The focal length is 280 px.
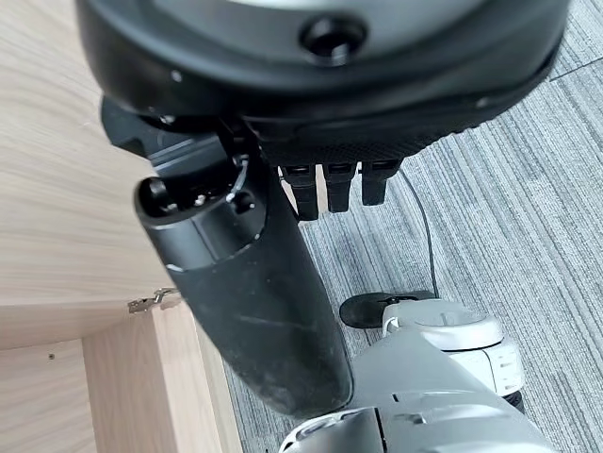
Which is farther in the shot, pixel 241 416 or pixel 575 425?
pixel 241 416

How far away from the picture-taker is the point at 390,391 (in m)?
0.147

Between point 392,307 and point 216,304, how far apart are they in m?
0.378

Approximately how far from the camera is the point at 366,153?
0.222 ft

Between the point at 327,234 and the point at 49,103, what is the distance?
531 millimetres

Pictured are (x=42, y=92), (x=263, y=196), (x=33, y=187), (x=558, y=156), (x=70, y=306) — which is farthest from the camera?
(x=558, y=156)

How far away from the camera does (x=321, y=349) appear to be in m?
0.082

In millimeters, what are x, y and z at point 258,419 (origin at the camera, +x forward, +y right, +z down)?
(612, -87, 391)

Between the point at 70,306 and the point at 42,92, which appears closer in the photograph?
the point at 42,92

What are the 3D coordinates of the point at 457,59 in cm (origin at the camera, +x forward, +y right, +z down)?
(4.1, 2.3, -2.5)

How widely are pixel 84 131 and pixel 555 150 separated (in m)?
0.726

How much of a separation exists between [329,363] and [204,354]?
23.64 inches

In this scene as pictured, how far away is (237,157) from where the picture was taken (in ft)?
0.194

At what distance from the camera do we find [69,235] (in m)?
0.273

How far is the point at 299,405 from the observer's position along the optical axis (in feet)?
0.303

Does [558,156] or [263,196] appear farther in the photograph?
[558,156]

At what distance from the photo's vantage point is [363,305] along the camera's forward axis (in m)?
0.589

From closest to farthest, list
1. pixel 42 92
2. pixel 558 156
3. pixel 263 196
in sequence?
1. pixel 263 196
2. pixel 42 92
3. pixel 558 156

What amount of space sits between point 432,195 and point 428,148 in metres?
0.105

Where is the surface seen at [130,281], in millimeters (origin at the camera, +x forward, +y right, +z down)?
(419, -246, 66)

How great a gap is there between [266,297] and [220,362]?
2.155 feet

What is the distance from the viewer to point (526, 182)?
549 mm

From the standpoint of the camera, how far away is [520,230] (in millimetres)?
542
